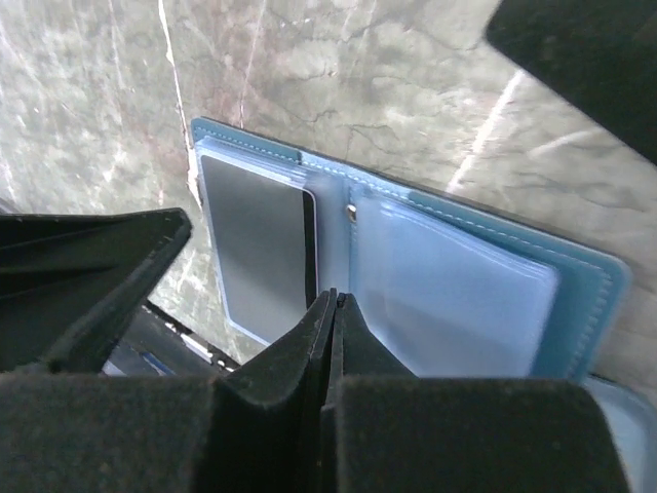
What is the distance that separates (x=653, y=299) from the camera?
101 mm

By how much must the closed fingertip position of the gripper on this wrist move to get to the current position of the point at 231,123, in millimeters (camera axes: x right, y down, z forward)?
(-39, -64, 20)

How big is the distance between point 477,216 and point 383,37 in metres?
0.05

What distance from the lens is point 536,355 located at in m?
0.12

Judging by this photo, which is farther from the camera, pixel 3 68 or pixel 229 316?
pixel 3 68

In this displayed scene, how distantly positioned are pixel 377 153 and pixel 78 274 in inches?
4.56

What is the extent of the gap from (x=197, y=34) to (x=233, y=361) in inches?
7.34

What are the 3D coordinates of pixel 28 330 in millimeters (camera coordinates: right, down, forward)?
(-97, 27, 149)

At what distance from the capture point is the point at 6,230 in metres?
0.16

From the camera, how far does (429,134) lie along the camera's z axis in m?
0.12

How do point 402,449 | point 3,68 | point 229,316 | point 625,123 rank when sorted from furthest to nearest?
point 3,68, point 229,316, point 625,123, point 402,449

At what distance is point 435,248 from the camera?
0.403 feet

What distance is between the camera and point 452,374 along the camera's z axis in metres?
0.14

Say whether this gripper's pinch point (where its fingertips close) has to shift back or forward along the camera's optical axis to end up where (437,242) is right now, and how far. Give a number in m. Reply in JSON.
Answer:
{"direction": "back", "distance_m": 0.027}

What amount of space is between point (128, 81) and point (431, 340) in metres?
0.17

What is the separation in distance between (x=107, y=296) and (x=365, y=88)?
0.368 ft

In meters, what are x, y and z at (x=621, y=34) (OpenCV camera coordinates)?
(0.055, -0.040, 0.080)

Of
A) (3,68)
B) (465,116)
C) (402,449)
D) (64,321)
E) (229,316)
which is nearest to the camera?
(402,449)

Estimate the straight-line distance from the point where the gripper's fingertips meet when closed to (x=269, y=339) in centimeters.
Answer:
6.8

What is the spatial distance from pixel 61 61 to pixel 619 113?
0.25 metres

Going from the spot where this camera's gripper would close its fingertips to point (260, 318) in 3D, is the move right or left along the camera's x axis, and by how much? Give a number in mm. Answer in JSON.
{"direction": "left", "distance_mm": 33}

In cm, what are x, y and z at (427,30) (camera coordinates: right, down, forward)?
(2.4, -5.2, 10.6)

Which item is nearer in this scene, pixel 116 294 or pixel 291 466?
pixel 291 466

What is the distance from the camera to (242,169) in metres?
0.16

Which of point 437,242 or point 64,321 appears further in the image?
point 64,321

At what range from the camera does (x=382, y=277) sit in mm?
142

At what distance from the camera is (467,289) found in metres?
0.12
